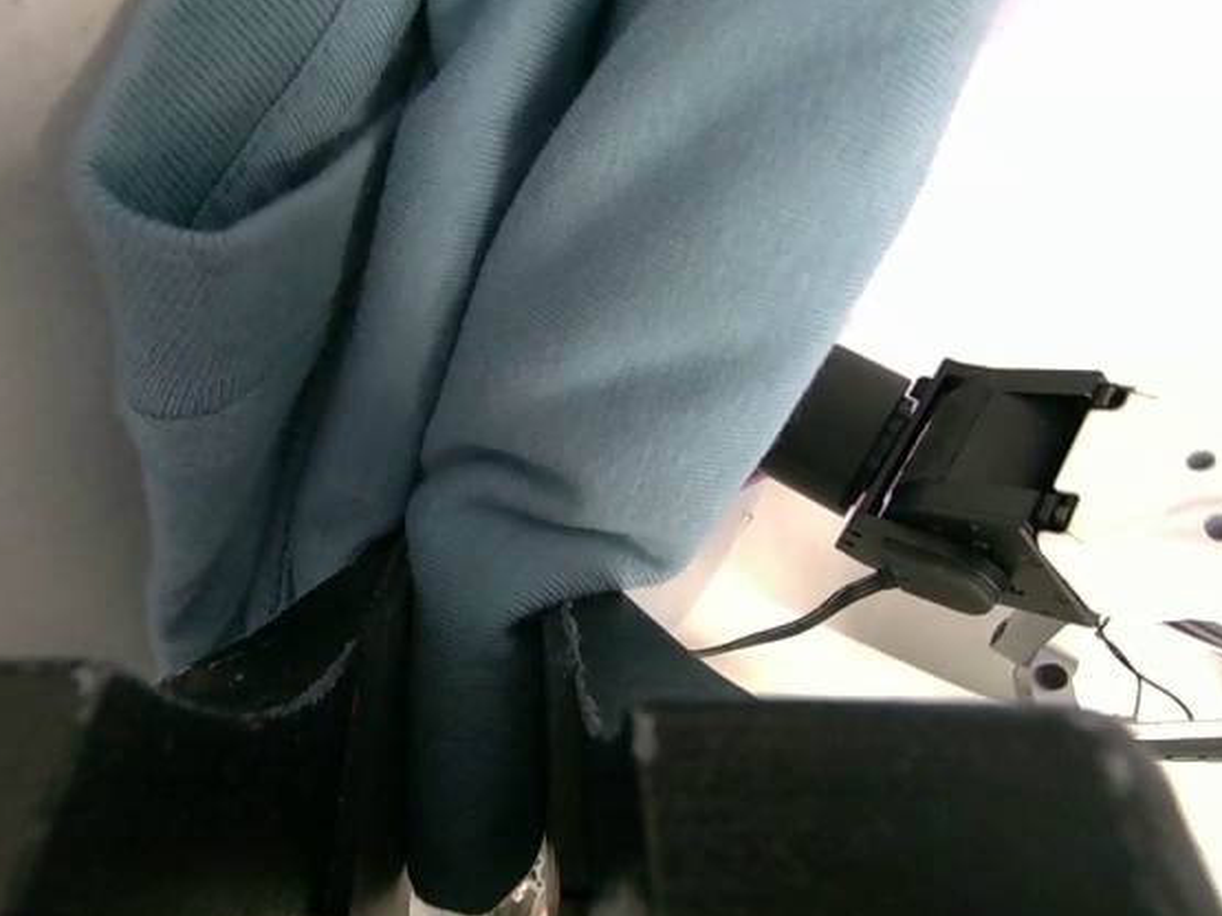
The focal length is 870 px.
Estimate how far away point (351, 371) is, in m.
0.121
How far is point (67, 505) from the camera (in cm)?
9.5
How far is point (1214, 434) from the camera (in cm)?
25.4
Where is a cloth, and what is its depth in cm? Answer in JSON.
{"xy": [496, 199], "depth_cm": 11.3}
